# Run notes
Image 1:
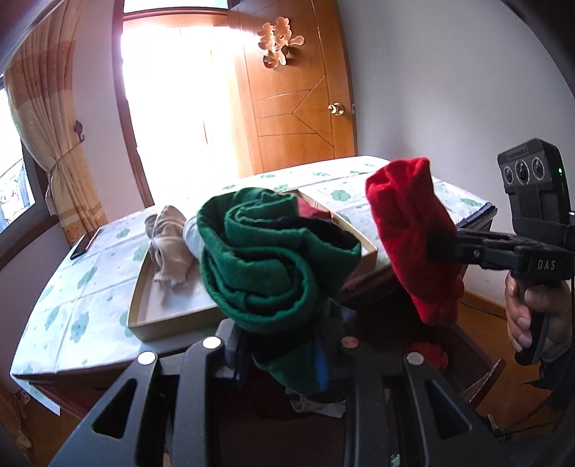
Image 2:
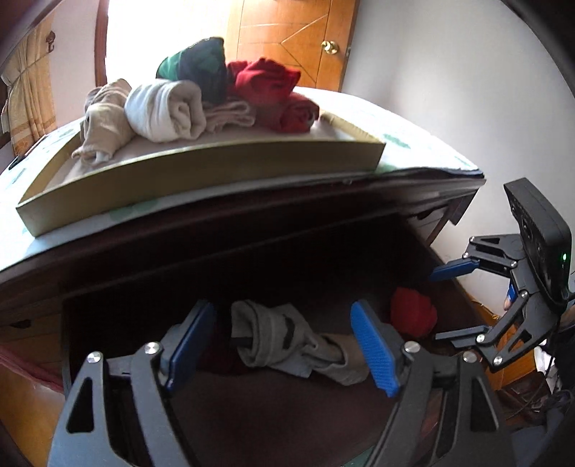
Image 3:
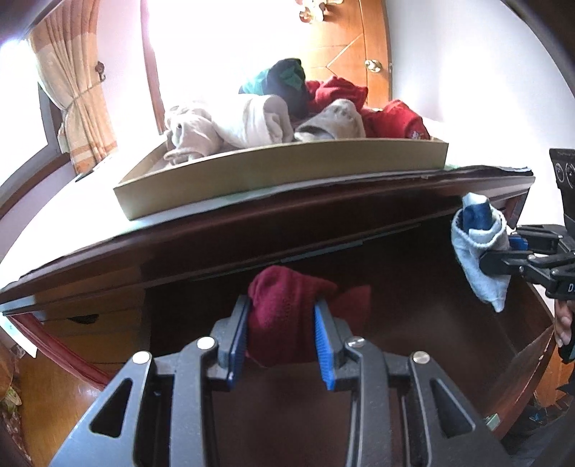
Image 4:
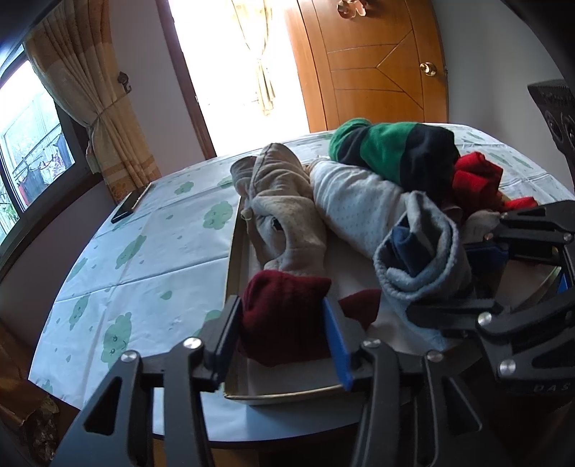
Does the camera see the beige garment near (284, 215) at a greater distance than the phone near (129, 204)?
Nope.
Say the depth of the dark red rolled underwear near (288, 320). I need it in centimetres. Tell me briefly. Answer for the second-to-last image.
9.5 cm, roughly.
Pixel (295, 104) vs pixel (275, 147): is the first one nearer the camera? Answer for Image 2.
Nope.
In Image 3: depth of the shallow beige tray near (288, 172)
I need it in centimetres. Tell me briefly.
Estimated at 12.5 cm.
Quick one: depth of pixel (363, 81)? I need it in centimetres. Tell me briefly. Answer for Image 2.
Estimated at 64.4 cm.
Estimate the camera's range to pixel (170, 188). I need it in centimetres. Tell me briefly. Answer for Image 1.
Approximately 179.9 cm.
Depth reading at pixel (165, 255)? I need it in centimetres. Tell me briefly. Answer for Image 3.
Looks like 11.5 cm.
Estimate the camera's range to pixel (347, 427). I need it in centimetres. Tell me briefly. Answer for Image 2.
13.8 cm from the camera.
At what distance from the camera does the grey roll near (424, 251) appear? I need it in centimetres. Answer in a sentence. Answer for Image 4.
It's about 7.8 cm away.
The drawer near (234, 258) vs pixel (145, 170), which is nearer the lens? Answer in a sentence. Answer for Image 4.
The drawer near (234, 258) is closer to the camera.
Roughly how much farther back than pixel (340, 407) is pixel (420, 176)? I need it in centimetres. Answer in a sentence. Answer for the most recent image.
The gap is 2.3 cm.
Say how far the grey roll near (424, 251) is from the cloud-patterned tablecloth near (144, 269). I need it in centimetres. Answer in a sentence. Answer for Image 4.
It's about 23.4 cm.
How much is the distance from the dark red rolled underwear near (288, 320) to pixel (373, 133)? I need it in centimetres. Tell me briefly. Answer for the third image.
Somewhere around 19.3 cm.
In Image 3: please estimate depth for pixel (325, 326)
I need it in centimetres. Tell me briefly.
About 8.5 cm from the camera.
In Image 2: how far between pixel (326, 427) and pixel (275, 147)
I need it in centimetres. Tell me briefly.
Somewhere around 21.6 cm.
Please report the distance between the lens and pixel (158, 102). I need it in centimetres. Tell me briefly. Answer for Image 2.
About 11.1 cm.
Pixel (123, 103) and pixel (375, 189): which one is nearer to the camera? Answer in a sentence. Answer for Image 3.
It looks like pixel (375, 189) is nearer.
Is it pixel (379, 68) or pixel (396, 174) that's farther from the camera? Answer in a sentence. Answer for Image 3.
Pixel (379, 68) is further.
